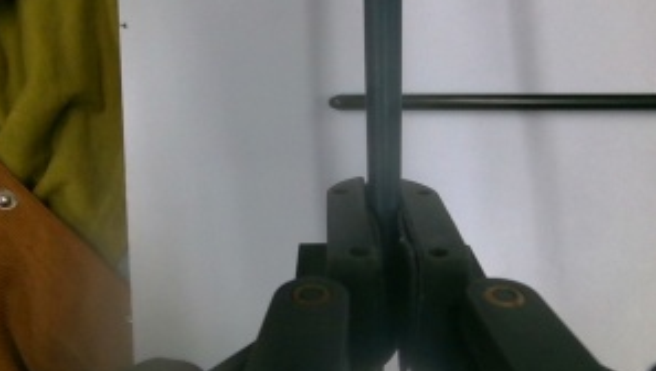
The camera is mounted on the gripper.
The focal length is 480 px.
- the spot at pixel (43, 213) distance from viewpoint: 0.229 m
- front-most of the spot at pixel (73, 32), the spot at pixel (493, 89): The spot at pixel (493, 89)
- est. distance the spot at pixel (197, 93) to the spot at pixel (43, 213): 0.109 m
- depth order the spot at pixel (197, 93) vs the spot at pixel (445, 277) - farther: The spot at pixel (197, 93)
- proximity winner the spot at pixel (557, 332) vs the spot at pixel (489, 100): The spot at pixel (557, 332)
